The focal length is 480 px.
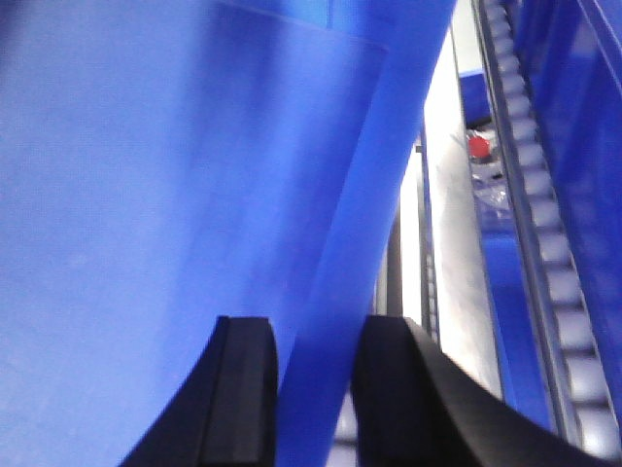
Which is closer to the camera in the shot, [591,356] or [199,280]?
[199,280]

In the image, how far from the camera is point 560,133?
41.6cm

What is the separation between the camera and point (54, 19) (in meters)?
0.34

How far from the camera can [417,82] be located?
120 mm

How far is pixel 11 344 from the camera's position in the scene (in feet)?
0.88

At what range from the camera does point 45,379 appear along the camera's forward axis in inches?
10.24

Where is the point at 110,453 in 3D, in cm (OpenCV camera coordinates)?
(-10.3, 12.1, 24.7)

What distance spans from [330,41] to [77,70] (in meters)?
0.17

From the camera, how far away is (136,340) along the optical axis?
0.26m

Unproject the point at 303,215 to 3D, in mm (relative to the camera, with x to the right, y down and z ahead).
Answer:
(-4, -1, 284)

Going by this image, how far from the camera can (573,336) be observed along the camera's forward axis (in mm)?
345

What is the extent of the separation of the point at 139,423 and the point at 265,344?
0.19m

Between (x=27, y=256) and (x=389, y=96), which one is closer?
(x=389, y=96)

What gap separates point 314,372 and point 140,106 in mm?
250

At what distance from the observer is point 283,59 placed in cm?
32.2

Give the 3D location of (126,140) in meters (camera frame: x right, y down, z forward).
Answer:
(-0.113, -0.047, 0.295)

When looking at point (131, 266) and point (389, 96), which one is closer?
point (389, 96)

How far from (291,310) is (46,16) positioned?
27.5 cm

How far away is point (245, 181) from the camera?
11.34 inches

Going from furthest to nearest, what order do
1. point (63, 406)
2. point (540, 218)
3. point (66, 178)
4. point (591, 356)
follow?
point (540, 218), point (591, 356), point (66, 178), point (63, 406)

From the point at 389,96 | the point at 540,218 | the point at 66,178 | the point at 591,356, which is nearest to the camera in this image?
the point at 389,96

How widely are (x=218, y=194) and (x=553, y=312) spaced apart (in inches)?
10.27

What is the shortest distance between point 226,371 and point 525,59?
528 millimetres
